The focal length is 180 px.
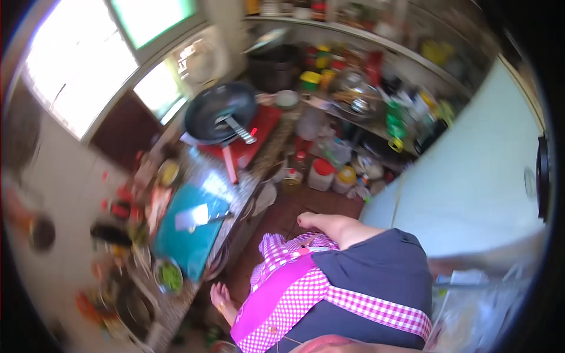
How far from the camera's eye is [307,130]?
125.8cm

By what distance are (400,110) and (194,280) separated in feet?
4.551

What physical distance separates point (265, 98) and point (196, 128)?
0.397 meters

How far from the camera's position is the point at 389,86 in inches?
35.34

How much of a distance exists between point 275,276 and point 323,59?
1.129 m

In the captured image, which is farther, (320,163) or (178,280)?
(320,163)

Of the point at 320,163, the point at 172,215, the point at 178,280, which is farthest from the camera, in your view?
the point at 320,163

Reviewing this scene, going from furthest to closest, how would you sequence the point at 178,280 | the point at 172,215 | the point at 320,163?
the point at 320,163
the point at 172,215
the point at 178,280

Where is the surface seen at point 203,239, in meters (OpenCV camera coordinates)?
(-0.306, 0.270, 0.688)

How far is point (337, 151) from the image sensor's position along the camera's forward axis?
46.57 inches

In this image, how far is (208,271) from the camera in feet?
2.174

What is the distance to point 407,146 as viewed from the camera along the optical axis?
0.728 metres

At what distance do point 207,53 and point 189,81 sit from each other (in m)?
0.191

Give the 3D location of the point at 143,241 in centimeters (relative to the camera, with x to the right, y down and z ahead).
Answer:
(-66.0, 32.7, 68.2)

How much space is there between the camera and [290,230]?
4.826 ft

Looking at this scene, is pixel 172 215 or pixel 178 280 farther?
pixel 172 215

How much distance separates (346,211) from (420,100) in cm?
101.9

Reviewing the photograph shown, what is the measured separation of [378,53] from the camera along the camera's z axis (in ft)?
2.483

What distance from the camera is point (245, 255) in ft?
4.215

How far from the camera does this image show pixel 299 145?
4.475 feet

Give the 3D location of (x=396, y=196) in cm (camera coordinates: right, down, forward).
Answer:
(63.1, 10.7, 78.6)

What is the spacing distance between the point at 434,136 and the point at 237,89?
958 mm

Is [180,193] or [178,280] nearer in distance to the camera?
[178,280]
